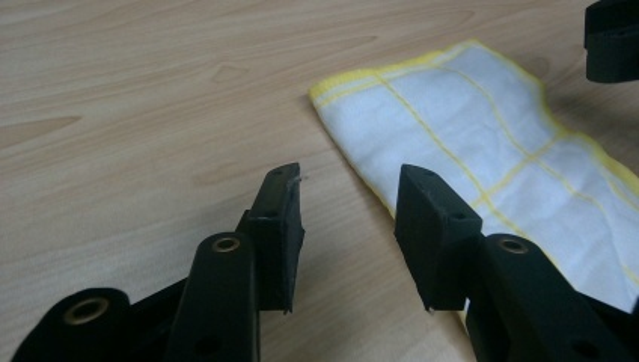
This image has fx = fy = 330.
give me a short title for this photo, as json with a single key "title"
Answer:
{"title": "Open Gripper Above a Cloth"}
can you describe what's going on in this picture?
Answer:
a black two-fingered gripper is held open over a light wood-grain surface. a white cloth with yellow edging and yellow lines lies on the right, partly behind one of the fingers. the left side of the surface is clear apart from the gripper.
What distance is the cloth @ (483, 128) from the camera at (inches)?
Answer:
~6.8 inches
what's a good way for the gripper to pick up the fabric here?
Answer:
pinch a corner or a fold of it between the fingers and lift slowly.
i need the depth for the point at (541, 208)
Use inches.
Answer:
~6.0 inches
